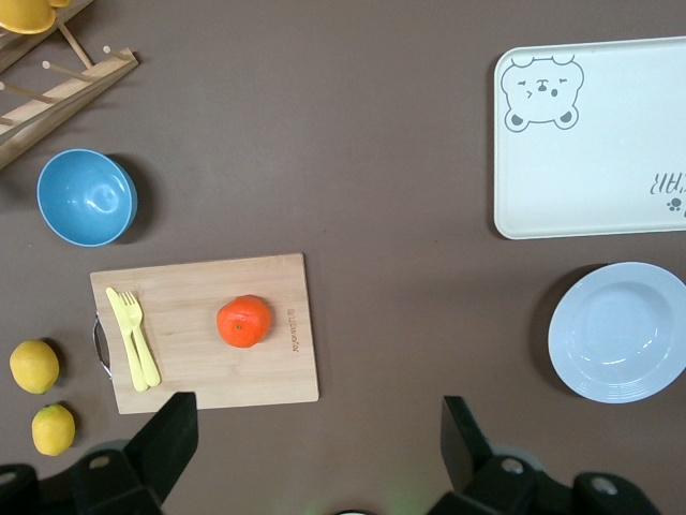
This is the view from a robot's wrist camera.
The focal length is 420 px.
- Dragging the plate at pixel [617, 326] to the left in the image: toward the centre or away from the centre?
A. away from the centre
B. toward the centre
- B. toward the centre
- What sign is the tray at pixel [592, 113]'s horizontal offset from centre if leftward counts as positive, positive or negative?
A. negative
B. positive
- A. negative
